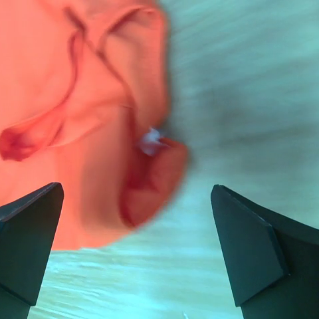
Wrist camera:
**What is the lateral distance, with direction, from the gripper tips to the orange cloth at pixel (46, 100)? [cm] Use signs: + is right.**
-8.8

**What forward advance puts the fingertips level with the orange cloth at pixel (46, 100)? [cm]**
12.2

